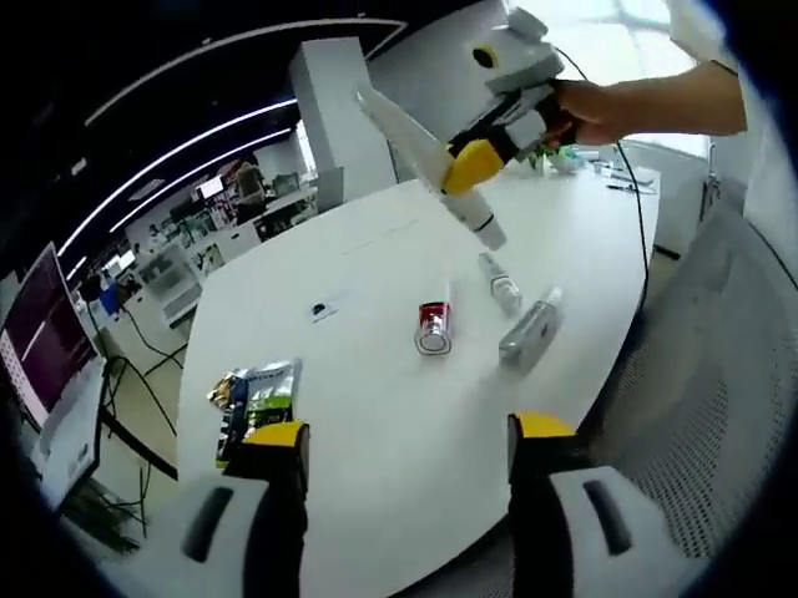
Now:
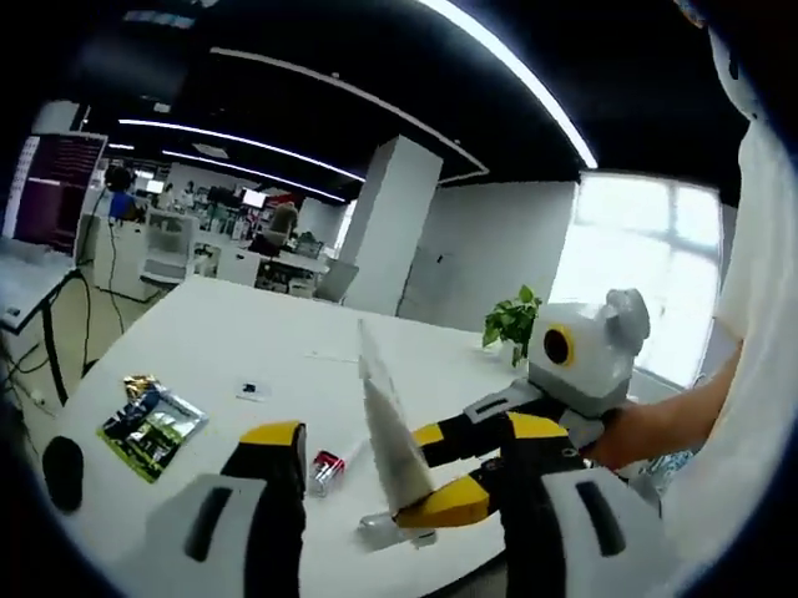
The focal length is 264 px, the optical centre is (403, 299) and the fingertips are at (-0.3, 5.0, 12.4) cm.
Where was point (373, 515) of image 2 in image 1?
[507, 334]
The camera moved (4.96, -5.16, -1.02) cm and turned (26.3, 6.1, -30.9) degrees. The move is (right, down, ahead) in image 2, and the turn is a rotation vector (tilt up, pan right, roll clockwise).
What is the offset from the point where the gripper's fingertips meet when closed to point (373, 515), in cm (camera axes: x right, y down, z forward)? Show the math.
Same point in image 1: (507, 334)
Lens distortion: too large to triangulate
Depth ~ 21.2 cm
Right of the camera ~ -3.3 cm
Down from the camera ~ 23.2 cm
From the fingertips = (right, down, depth) - fingertips = (-3.3, 23.2, 21.2) - (-0.3, 5.0, 12.4) = (-3.0, 18.2, 8.8) cm
Between the fingers? no
